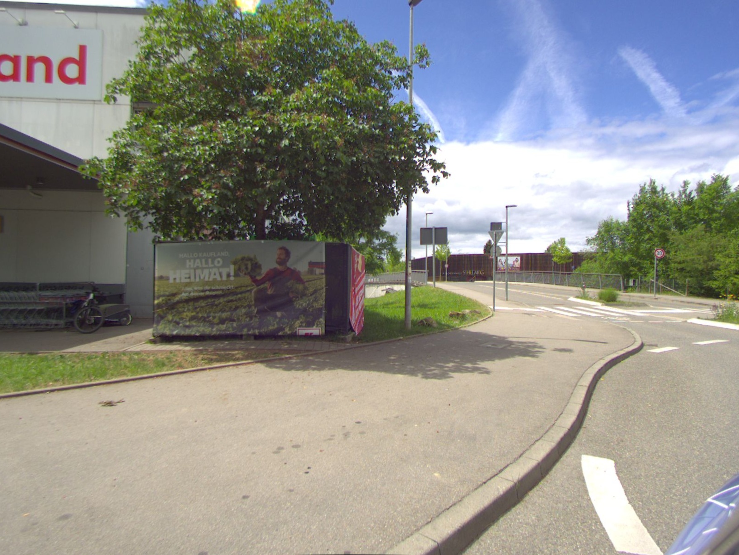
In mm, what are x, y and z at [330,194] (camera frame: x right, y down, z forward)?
(-785, -1564, 8964)

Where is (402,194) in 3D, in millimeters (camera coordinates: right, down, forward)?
(853, -2068, 11923)

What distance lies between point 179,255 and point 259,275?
167cm

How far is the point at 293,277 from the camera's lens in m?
9.53

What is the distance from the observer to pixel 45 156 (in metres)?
11.4

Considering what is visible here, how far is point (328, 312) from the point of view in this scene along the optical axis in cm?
964

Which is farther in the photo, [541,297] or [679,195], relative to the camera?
[679,195]

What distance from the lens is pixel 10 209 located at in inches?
590

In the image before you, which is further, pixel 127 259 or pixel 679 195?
pixel 679 195

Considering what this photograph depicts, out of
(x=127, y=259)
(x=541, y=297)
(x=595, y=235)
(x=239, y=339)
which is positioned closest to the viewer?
(x=239, y=339)

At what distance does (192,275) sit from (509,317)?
10.8 meters

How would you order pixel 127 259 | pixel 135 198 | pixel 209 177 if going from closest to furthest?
pixel 209 177 → pixel 135 198 → pixel 127 259

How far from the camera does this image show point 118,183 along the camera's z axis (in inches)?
336

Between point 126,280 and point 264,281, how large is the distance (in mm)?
8421

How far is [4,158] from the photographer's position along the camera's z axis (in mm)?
11286

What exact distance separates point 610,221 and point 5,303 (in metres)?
42.3

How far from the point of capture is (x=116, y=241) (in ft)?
50.1

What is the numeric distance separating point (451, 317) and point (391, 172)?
6.90 meters

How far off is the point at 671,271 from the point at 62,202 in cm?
4011

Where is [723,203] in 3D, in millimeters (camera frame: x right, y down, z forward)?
(25511, -5131, 33902)

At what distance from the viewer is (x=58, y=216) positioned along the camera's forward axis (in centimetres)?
1512

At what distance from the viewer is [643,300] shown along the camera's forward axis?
2434 centimetres

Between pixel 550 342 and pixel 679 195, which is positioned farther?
pixel 679 195
